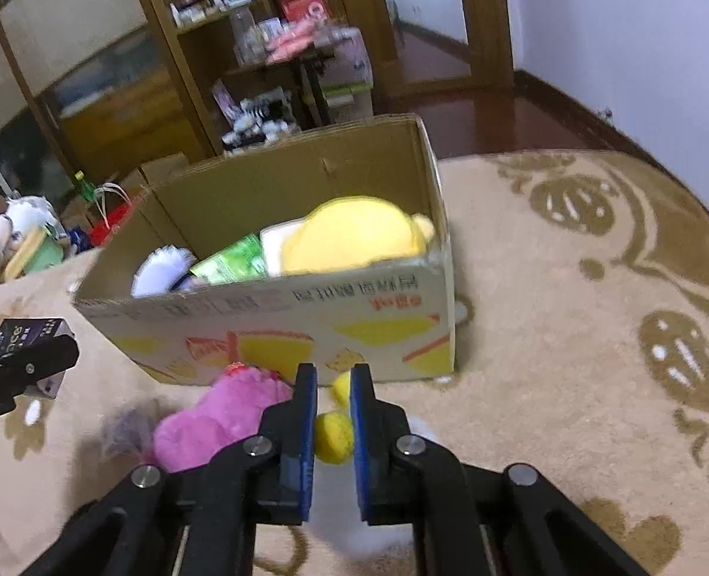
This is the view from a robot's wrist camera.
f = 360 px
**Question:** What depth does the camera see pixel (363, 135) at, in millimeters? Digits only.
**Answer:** 251

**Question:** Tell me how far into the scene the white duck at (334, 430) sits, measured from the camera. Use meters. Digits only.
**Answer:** 0.103

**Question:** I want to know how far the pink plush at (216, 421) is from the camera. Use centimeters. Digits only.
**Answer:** 19.4

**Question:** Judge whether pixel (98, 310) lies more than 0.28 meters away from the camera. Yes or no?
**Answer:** No.

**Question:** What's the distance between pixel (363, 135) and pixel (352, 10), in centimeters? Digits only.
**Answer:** 166.0

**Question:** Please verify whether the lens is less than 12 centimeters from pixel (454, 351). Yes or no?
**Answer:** No.

